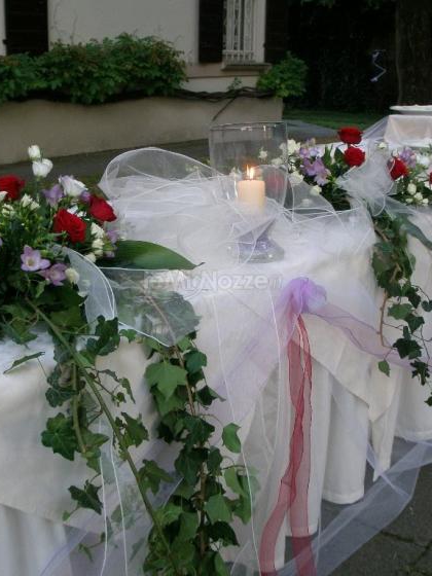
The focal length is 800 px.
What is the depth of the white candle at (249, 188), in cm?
204.9
